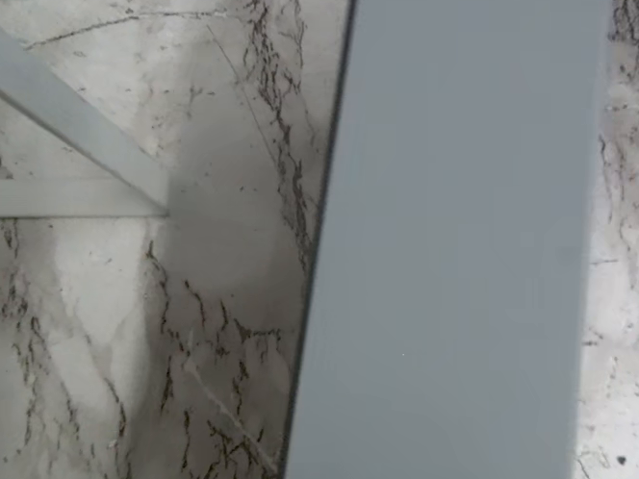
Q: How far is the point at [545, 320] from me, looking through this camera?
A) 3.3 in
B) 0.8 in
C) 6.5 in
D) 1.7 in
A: A) 3.3 in
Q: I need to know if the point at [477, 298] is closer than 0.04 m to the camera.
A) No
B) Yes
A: A) No
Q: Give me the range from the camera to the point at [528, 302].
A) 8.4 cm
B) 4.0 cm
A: A) 8.4 cm
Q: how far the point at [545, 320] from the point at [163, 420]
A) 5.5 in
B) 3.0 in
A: A) 5.5 in
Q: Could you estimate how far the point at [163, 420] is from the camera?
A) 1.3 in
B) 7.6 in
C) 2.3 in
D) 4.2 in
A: B) 7.6 in
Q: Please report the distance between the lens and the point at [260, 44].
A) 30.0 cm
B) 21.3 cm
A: B) 21.3 cm
